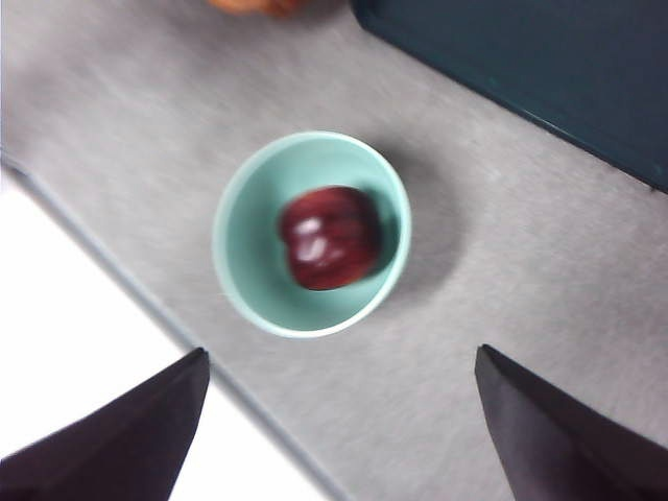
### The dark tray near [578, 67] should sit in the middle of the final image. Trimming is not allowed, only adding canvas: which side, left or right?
right

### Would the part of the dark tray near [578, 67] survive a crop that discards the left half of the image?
yes

